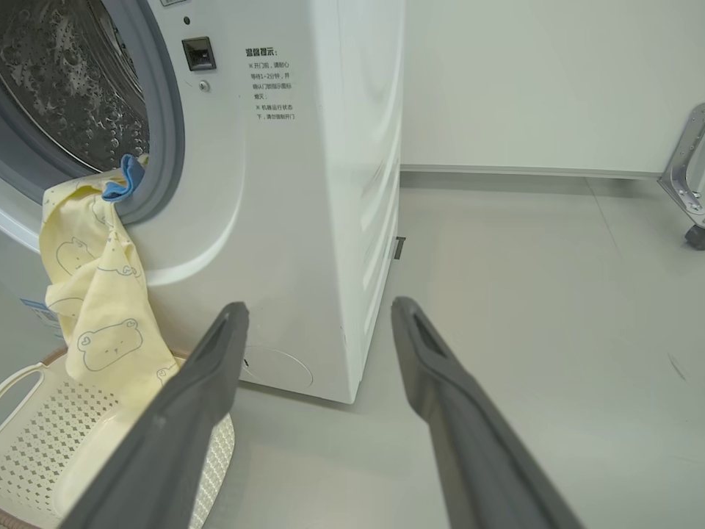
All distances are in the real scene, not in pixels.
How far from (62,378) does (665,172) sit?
117.3 cm

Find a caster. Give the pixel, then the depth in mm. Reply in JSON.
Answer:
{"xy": [703, 237], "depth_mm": 715}

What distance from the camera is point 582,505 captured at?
1.413 feet

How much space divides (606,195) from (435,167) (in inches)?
15.40

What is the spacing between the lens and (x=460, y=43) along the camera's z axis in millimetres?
689

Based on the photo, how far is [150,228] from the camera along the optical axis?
38.6 centimetres

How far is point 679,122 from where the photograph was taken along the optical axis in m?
0.743

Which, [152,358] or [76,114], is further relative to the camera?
[76,114]

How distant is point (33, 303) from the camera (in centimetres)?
54.8

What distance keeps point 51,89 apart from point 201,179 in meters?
0.345

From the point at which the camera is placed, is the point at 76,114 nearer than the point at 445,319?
Yes

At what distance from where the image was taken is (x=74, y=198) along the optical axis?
0.386 metres

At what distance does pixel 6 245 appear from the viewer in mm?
445

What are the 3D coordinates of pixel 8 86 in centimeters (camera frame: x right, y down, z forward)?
(-42.2, -22.0, 39.7)

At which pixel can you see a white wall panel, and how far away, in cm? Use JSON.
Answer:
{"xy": [548, 87], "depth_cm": 72.4}

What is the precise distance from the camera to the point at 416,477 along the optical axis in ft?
1.505

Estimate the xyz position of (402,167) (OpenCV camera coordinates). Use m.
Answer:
(0.116, -0.226, 0.867)

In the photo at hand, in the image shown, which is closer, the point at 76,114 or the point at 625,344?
the point at 76,114

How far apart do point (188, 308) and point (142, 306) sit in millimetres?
52
